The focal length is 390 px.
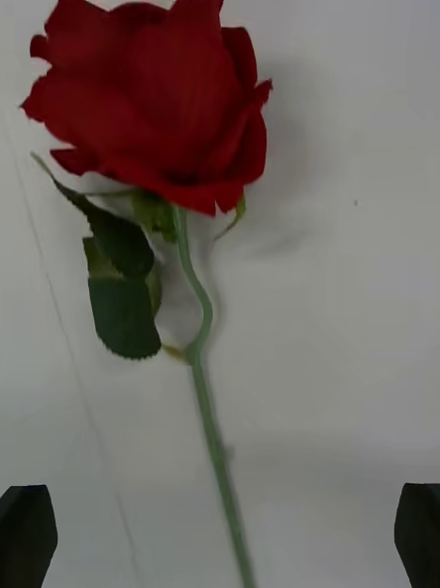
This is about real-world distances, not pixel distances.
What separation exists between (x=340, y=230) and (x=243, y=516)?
0.160m

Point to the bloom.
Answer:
(151, 94)

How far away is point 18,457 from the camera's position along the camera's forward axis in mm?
237

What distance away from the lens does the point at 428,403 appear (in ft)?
0.590

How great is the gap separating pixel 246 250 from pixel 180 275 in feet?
0.113

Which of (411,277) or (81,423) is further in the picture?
(81,423)

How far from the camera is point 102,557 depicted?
0.237 meters

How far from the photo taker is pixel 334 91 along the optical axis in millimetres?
166

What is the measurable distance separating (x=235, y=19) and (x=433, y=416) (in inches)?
7.86

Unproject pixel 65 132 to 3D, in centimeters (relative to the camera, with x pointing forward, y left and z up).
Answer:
(13.7, 5.4, 5.7)

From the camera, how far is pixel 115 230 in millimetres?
165

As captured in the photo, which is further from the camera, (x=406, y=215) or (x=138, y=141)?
(x=406, y=215)

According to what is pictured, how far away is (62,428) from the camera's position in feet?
0.740

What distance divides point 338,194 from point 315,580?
0.204m

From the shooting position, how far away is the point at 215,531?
216mm

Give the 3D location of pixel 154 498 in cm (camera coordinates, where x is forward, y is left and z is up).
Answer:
(22.1, 3.8, -11.8)

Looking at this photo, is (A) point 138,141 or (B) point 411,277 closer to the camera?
(A) point 138,141

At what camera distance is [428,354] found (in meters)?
0.176
